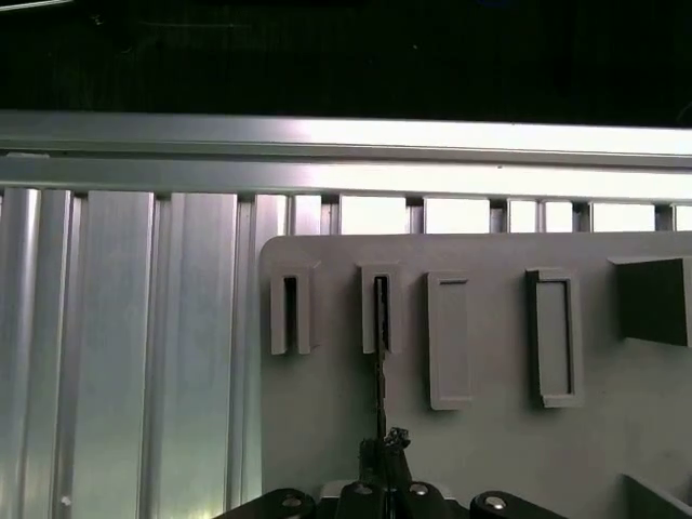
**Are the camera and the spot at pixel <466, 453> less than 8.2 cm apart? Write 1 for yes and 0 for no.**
0

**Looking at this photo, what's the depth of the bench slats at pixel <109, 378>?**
About 19.4 cm.

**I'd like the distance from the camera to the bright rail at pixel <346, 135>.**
About 19.9 cm.

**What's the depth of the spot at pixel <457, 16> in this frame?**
About 99.9 cm.

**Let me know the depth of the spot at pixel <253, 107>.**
About 97.9 cm.

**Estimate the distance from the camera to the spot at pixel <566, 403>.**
About 17.9 cm.

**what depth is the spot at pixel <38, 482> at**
About 19.3 cm.

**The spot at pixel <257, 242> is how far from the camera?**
About 19.8 cm.

